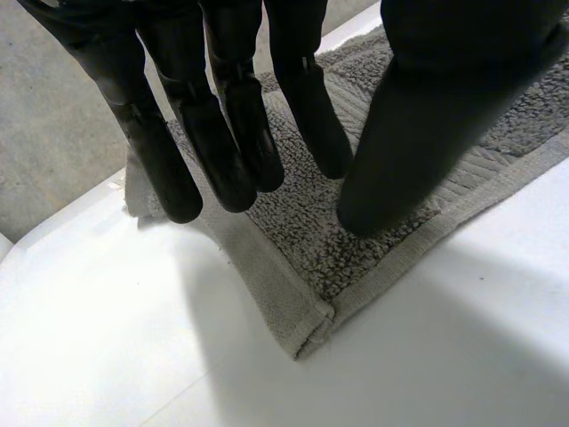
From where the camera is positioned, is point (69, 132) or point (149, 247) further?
point (69, 132)

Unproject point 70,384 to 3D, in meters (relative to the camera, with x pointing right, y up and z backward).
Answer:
(-0.096, -0.076, -0.155)

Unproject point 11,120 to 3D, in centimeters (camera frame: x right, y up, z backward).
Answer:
(-40.3, 14.1, -50.8)

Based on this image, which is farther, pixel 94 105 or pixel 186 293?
pixel 94 105

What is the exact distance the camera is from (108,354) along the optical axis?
0.159m

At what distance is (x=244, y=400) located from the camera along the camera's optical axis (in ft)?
0.340

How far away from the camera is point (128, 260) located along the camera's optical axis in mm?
233

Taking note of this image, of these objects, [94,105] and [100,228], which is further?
[94,105]

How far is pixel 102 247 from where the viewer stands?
0.285 metres

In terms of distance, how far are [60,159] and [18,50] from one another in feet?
0.516

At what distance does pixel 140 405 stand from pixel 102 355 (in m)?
0.050

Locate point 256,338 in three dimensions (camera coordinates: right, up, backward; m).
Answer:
(-0.010, -0.042, -0.121)

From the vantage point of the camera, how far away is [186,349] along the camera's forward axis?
0.134 metres

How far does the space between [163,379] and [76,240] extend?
26.9 centimetres

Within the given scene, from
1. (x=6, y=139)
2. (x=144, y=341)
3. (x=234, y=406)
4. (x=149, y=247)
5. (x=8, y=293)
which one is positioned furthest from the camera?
(x=6, y=139)

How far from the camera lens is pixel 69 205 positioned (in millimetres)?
556

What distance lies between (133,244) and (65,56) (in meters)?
0.421

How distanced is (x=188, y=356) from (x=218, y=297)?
2.7 cm

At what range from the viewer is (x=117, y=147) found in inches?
22.65

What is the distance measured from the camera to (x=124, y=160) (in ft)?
1.919

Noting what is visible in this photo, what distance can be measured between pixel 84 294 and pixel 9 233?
0.446 meters

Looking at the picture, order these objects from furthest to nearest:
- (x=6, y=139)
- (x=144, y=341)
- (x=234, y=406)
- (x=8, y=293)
(x=6, y=139) → (x=8, y=293) → (x=144, y=341) → (x=234, y=406)

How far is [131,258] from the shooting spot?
232mm
